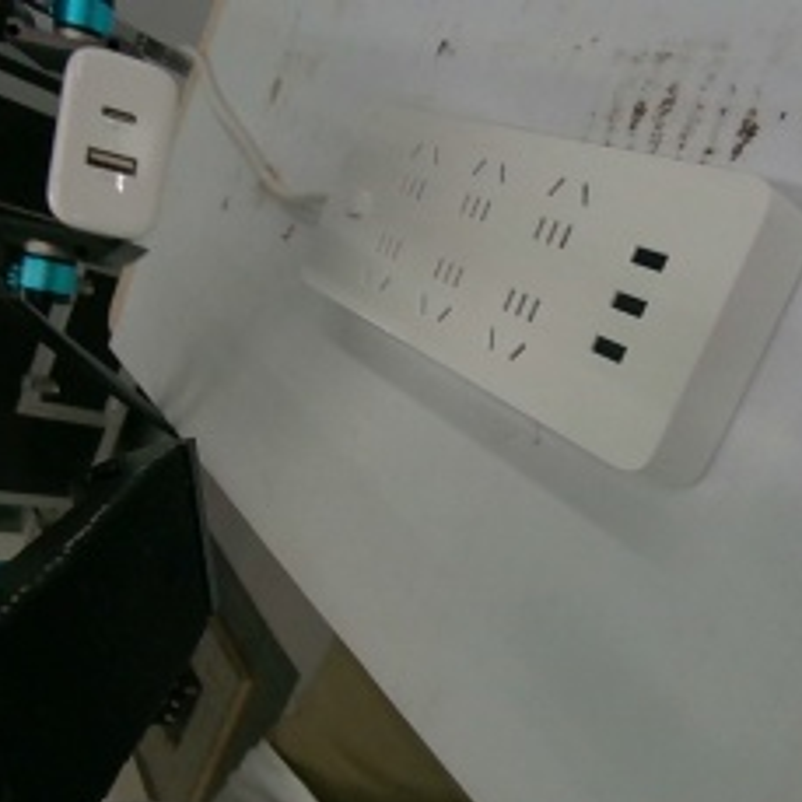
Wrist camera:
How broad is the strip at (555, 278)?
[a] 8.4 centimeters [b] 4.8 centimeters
[a] 8.4 centimeters
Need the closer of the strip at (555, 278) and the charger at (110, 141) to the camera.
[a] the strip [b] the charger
[b] the charger
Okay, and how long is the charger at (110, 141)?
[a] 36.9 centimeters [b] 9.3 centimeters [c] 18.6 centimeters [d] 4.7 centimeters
[d] 4.7 centimeters
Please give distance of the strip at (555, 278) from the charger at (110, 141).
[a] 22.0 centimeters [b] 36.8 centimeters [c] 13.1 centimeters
[c] 13.1 centimeters
